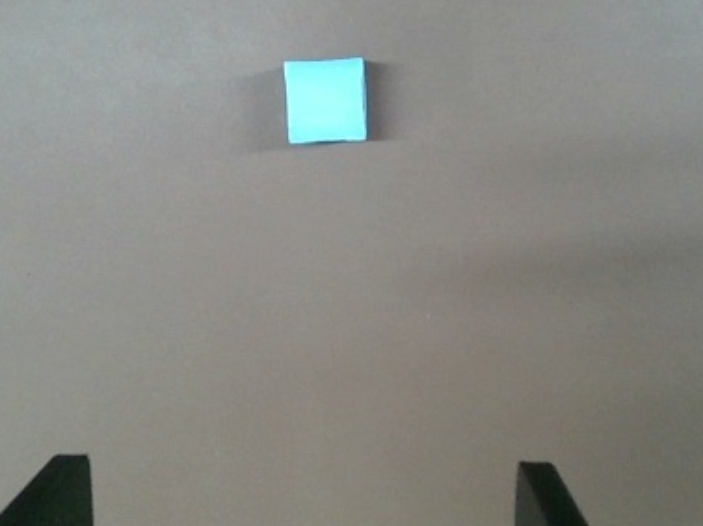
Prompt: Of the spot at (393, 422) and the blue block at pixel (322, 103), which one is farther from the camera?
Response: spot at (393, 422)

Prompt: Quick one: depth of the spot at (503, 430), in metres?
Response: 0.652

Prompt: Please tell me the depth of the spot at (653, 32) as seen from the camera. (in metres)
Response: 0.567

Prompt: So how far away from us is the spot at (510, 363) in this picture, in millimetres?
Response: 637

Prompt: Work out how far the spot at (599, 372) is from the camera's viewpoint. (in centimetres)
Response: 63.7

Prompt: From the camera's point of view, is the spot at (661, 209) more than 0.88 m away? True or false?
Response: False

